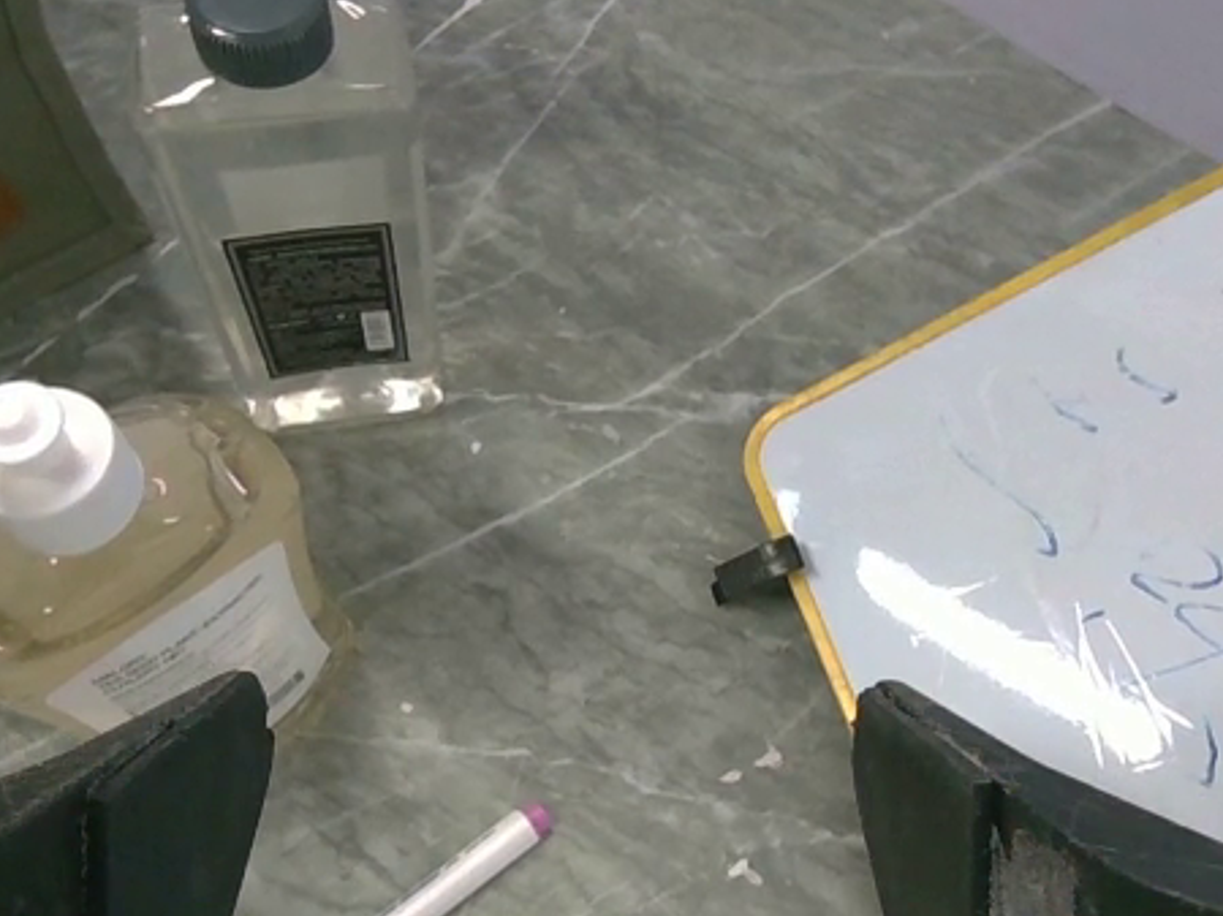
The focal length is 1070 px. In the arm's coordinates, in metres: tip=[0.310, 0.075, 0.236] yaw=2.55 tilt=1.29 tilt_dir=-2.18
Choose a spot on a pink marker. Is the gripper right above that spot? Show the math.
Pink marker: pixel (523, 827)
Spot straight below the gripper: (541, 887)
Gap right in the image: about -0.007 m
Gap up in the image: about 0.018 m
Image right, in the arm's axes = (cos(yaw), sin(yaw)) = (cos(2.55), sin(2.55)) = (-0.830, 0.558)
Image up, in the arm's axes = (-sin(yaw), cos(yaw)) = (-0.558, -0.830)
Move = gap right * image right + gap up * image up = -0.007 * (-0.830, 0.558) + 0.018 * (-0.558, -0.830) = (-0.004, -0.019) m
Goal = tip + move = (0.310, 0.075) + (-0.004, -0.019) = (0.306, 0.056) m
Distance to move = sqrt((-0.004)^2 + (-0.019)^2) = 0.019 m
Lined up (within 0.02 m)? 0.019 < 0.02, so yes
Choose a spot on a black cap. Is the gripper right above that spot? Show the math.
Black cap: pixel (259, 4)
Spot straight below the gripper: (541, 887)
Gap right in the image: about -0.080 m
Gap up in the image: about 0.191 m
Image right, in the arm's axes = (cos(yaw), sin(yaw)) = (cos(2.55), sin(2.55)) = (-0.830, 0.558)
Image up, in the arm's axes = (-sin(yaw), cos(yaw)) = (-0.558, -0.830)
Move = gap right * image right + gap up * image up = -0.080 * (-0.830, 0.558) + 0.191 * (-0.558, -0.830) = (-0.040, -0.203) m
Goal = tip + move = (0.310, 0.075) + (-0.040, -0.203) = (0.270, -0.128) m
Distance to move = sqrt((-0.040)^2 + (-0.203)^2) = 0.207 m
Lined up (within 0.02 m)? 0.207 >= 0.02, so no
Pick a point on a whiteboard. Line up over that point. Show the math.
Whiteboard: pixel (1129, 509)
Spot straight below the gripper: (541, 887)
Gap right in the image: about 0.182 m
Gap up in the image: about 0.108 m
Image right, in the arm's axes = (cos(yaw), sin(yaw)) = (cos(2.55), sin(2.55)) = (-0.830, 0.558)
Image up, in the arm's axes = (-sin(yaw), cos(yaw)) = (-0.558, -0.830)
Move = gap right * image right + gap up * image up = 0.182 * (-0.830, 0.558) + 0.108 * (-0.558, -0.830) = (-0.211, 0.012) m
Goal = tip + move = (0.310, 0.075) + (-0.211, 0.012) = (0.099, 0.087) m
Distance to move = sqrt((-0.211)^2 + 0.012^2) = 0.211 m
Lined up before the move (within 0.02 m)? 0.211 >= 0.02, so no
